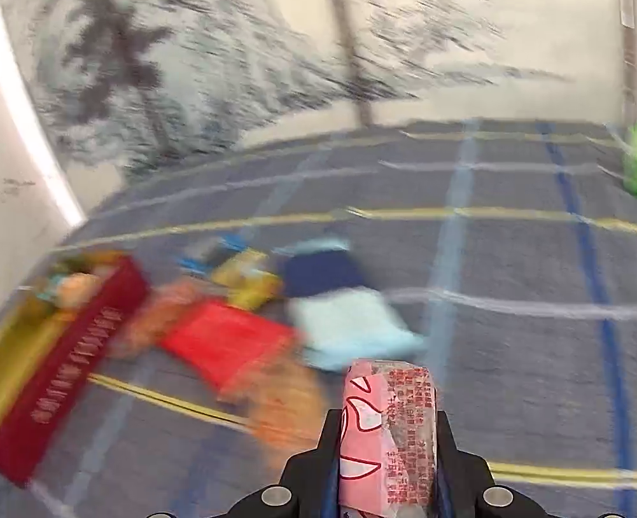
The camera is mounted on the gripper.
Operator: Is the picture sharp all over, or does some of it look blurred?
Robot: Much of it is blurred, especially the background and the pile, while the gripper at the bottom looks clearer.
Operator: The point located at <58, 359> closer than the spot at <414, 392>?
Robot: no
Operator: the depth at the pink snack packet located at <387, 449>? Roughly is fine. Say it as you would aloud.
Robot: nine centimetres
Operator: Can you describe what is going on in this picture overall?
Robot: A black gripper holds a pink packet above a dark grey cloth patterned with yellow, white and blue lines. Several colourful packets lie in a loose pile on the cloth, next to an open dark red box on the left. The backdrop shows grey trees on a pale surface.
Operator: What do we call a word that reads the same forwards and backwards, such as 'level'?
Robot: It is called a palindrome.
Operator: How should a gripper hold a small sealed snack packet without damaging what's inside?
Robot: Grip it gently by its sides, using just enough force to stop it slipping so the contents aren't crushed.
